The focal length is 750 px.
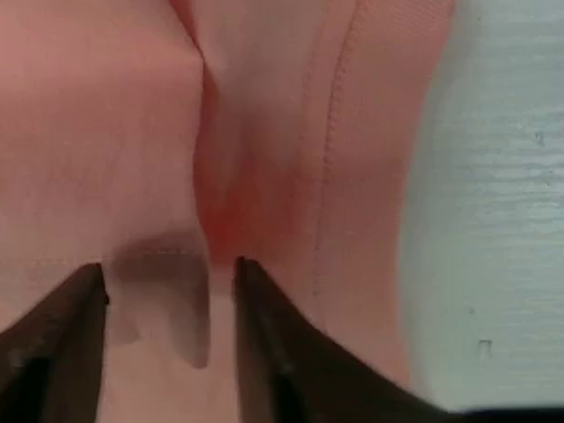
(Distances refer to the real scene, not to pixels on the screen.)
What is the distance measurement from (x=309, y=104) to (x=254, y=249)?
1.49 inches

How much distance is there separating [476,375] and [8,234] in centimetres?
12.4

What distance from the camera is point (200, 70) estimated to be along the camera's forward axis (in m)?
0.16

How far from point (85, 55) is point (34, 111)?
19mm

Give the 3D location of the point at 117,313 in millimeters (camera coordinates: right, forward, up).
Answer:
(-42, 187, -26)

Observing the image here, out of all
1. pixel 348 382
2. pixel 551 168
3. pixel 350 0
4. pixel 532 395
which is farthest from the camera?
pixel 532 395

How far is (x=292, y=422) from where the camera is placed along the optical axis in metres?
0.08

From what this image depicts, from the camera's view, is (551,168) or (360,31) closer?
(360,31)

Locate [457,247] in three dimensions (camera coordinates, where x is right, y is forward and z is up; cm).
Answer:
(4.2, 18.8, -0.9)

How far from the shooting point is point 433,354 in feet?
0.65

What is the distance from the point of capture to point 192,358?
0.653 ft

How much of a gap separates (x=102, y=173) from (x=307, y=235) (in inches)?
1.96

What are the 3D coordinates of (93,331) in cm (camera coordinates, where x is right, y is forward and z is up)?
(-3.2, 12.5, -2.1)

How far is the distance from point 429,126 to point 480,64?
0.02m

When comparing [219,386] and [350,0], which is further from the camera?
[219,386]

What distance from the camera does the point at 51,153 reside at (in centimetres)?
16.8

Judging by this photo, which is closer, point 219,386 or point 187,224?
point 187,224

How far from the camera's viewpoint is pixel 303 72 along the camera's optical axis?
161 millimetres

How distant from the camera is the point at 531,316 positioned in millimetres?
193

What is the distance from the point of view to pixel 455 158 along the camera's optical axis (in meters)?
0.18

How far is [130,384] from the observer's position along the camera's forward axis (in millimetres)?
208

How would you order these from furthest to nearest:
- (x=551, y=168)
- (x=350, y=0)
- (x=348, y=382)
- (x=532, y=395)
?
1. (x=532, y=395)
2. (x=551, y=168)
3. (x=350, y=0)
4. (x=348, y=382)

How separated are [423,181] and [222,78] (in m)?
0.06
